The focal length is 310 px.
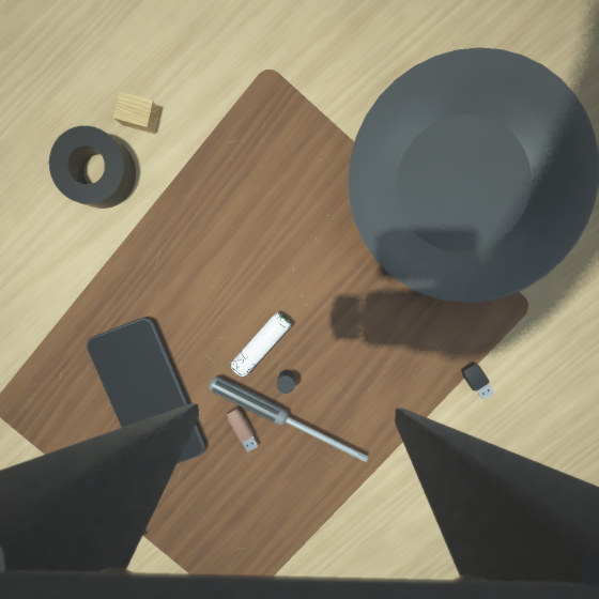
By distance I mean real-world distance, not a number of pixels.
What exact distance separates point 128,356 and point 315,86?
0.298 metres

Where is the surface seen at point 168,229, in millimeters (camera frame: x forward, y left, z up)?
(286, 121, 65)

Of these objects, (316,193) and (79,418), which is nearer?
(316,193)

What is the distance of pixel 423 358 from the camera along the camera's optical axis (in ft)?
0.950

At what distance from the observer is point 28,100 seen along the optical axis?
280 millimetres

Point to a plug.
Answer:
(242,429)

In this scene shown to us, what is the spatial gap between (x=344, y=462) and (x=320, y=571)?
117 mm

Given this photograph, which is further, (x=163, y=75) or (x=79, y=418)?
(x=79, y=418)

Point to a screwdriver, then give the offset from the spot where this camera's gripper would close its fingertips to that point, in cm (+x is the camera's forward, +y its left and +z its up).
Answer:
(271, 412), offset (18.0, 2.5, -6.6)

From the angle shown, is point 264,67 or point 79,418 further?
point 79,418

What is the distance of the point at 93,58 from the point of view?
276 millimetres

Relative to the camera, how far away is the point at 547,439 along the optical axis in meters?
0.293

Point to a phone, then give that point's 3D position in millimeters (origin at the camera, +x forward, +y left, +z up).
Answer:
[140, 377], at (289, 149, -73)

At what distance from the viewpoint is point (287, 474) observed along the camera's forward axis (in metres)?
0.302

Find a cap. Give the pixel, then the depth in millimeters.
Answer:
[286, 381], 275 millimeters

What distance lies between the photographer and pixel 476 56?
0.251m

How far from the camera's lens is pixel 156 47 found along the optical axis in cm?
27.4

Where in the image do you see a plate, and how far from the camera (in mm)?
(474, 174), 271 mm

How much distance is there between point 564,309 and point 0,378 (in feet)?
1.771

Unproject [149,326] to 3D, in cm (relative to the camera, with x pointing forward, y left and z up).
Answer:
(28.5, 13.9, -2.5)

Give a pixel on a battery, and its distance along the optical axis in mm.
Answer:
(260, 344), 274 mm

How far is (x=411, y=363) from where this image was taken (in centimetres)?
29.0

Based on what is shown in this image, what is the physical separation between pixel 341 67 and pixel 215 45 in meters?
0.113
